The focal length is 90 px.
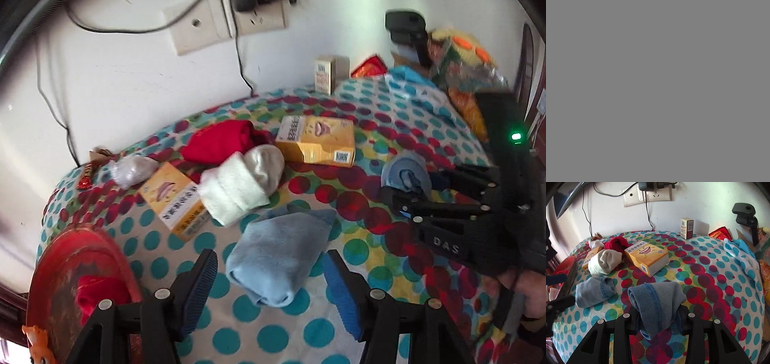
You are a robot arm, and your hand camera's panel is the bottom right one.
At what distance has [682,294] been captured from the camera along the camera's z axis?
9.8cm

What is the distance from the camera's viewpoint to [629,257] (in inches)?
7.20

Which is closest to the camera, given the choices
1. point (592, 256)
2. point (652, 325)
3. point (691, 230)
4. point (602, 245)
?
point (652, 325)

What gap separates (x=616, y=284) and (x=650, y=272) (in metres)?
0.071

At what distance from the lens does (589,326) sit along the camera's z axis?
4.04 inches

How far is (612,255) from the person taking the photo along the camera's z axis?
16.3cm

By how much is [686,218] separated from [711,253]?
119 millimetres

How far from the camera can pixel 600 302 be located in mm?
130

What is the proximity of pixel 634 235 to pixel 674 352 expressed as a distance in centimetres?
34.4

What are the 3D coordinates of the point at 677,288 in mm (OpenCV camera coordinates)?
(22, 18, 98)

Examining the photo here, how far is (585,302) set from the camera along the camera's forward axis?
0.114 metres

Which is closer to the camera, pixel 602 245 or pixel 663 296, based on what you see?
pixel 663 296

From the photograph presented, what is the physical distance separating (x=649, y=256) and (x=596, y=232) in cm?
43.5

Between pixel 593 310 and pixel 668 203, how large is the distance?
341mm

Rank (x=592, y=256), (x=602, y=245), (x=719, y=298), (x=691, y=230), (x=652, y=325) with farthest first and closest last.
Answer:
(x=602, y=245)
(x=691, y=230)
(x=592, y=256)
(x=719, y=298)
(x=652, y=325)

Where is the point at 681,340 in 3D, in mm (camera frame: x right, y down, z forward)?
(30, 87, 87)

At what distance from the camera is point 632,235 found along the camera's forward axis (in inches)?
12.05

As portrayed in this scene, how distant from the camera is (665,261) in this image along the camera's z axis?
0.169m

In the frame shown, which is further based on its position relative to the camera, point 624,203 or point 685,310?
point 624,203

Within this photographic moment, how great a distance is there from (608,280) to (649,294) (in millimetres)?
115

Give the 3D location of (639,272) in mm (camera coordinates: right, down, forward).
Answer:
(-36, -2, 175)

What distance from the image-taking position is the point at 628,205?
23.9 cm

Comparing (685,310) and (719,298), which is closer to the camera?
(685,310)
